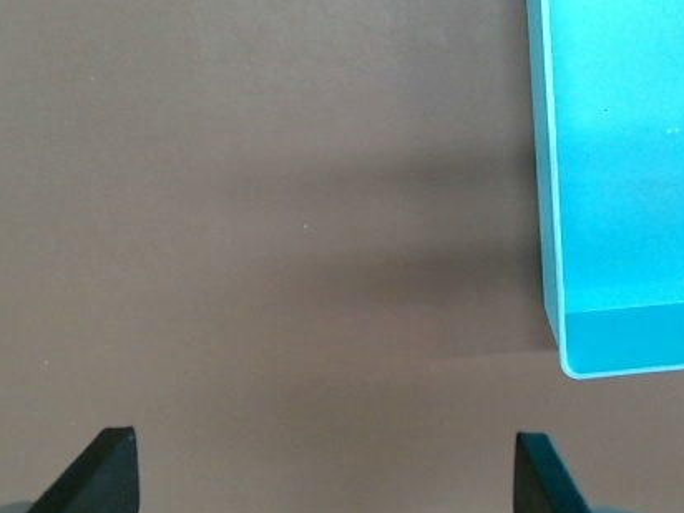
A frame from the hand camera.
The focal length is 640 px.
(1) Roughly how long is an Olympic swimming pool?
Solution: 50 metres
(2) camera to the box at (548, 148) distance pls
Solution: roughly 43.4 cm
(3) please estimate depth for the spot at pixel (316, 427)
Solution: roughly 59.8 cm
(4) Distance of the spot at pixel (264, 470) from the lens?
Solution: roughly 61.4 cm
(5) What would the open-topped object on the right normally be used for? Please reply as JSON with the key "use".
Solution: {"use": "holding or storing items"}
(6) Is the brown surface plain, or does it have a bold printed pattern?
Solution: Plain, with a few tiny specks
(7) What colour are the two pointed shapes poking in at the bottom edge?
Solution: Black or very dark
